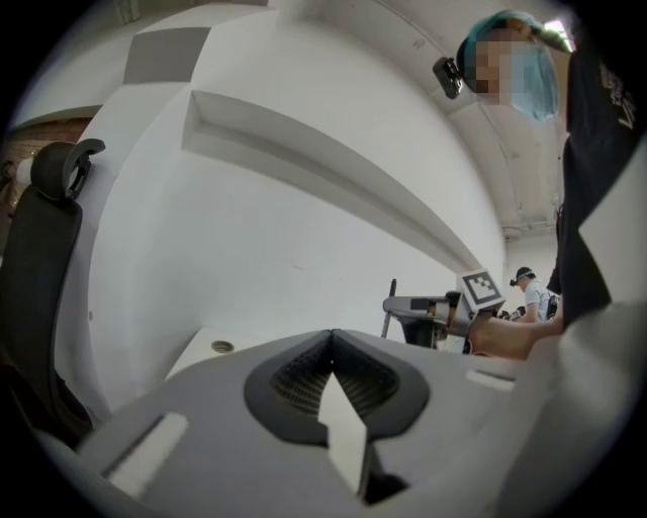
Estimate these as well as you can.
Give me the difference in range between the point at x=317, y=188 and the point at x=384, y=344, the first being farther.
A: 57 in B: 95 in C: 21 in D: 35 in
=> C
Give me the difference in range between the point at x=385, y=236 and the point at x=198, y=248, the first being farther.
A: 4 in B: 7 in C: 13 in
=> C
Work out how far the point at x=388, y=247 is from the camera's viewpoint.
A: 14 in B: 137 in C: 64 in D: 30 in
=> D
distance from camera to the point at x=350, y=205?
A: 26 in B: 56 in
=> A
